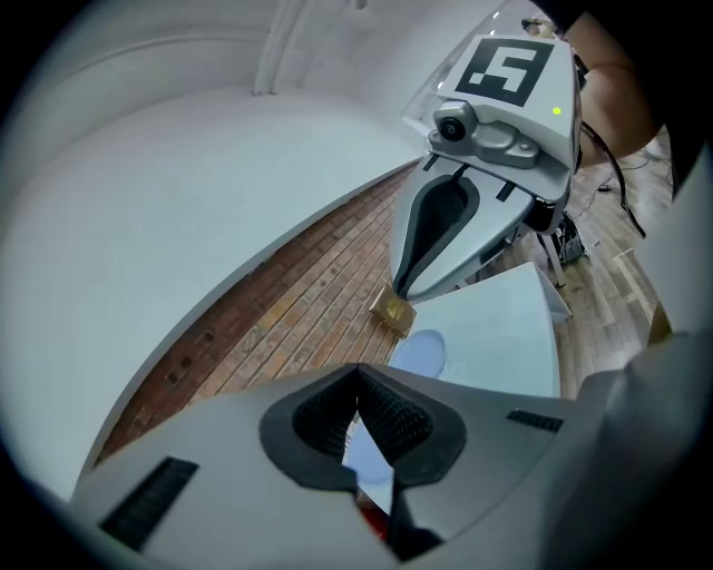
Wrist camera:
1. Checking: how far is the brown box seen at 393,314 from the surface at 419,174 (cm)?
71.9 centimeters
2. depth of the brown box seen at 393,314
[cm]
78.0 centimeters
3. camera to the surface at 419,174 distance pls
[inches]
4.6 inches
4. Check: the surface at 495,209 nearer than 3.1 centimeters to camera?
no
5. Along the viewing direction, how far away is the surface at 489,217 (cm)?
7.5 centimeters
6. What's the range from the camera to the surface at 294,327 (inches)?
24.7 inches
